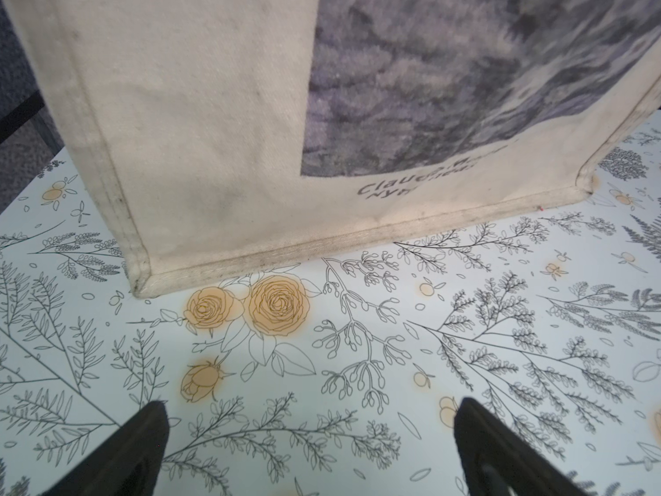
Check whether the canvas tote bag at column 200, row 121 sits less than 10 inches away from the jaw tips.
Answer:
Yep
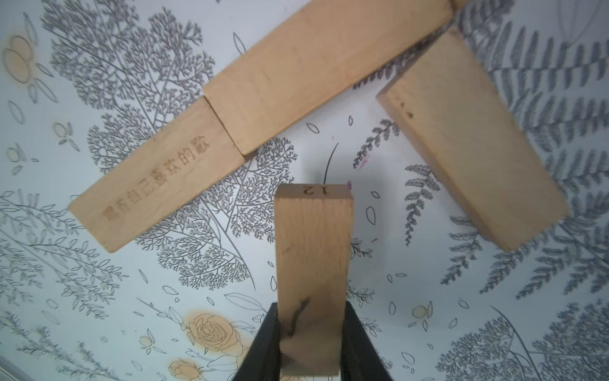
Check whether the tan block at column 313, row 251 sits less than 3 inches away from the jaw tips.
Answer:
Yep
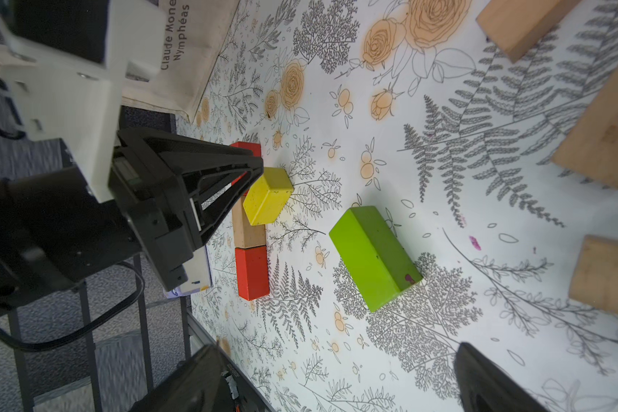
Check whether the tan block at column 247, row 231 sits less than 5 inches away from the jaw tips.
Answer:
Nope
